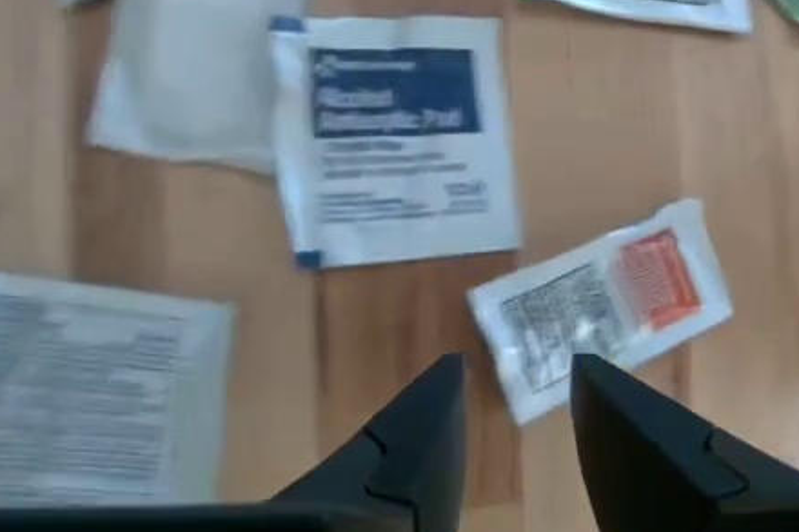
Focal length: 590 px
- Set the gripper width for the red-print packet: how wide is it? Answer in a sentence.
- The width across the red-print packet works out to 1.2 inches.
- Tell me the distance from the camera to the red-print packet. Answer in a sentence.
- The image puts the red-print packet at a depth of 5.5 inches.
